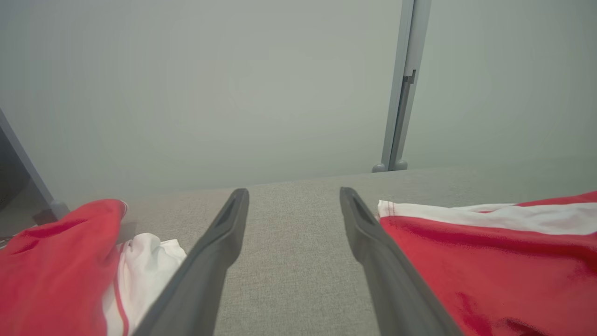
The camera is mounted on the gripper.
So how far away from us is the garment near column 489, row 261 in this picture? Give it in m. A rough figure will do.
0.21 meters.

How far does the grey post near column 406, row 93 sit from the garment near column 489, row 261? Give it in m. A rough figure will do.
0.51 meters.

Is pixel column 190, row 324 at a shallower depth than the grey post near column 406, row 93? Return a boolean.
True

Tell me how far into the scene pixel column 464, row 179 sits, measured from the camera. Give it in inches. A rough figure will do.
14 inches.

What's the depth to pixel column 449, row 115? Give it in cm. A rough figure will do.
66 centimeters.

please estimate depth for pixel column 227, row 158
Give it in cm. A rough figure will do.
62 centimeters.

